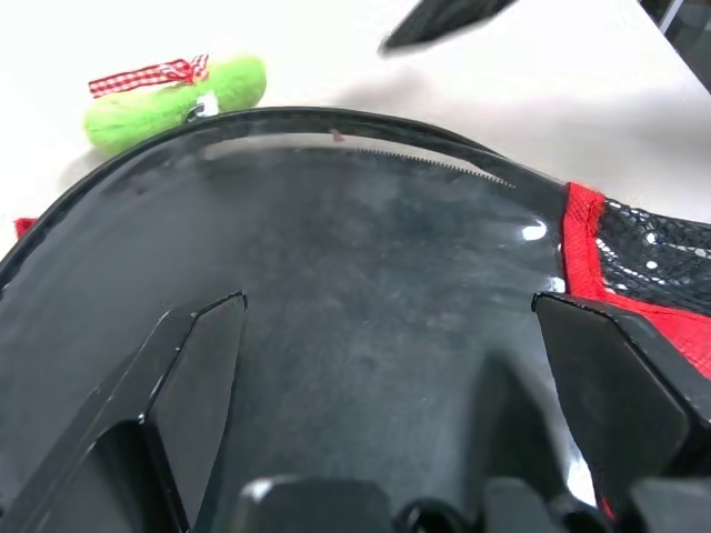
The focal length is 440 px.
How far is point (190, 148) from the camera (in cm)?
15.0
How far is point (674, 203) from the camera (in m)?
0.173
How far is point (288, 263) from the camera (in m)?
0.128
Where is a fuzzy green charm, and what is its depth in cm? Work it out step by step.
Location: (122, 119)
Edges: (86, 133), (264, 71)
Apparent span = √((264 - 86)² + (133 - 71)²) = 188 px
Actual span ≈ 8.0 cm
Depth = focal length × actual span / apparent span = 440 × 8.0 / 188 = 18.7 cm
